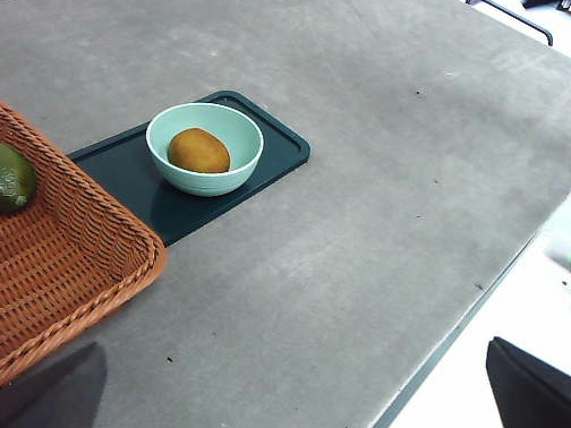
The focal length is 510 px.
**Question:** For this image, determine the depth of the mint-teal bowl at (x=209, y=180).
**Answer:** Depth: 52.4 cm.

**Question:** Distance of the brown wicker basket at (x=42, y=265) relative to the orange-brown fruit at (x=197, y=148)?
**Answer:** Somewhere around 18.6 cm.

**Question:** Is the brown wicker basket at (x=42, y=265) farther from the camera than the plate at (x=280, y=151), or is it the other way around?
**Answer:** The plate sits farther back.

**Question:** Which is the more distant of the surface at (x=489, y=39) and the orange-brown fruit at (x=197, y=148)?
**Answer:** Probably the surface at (x=489, y=39).

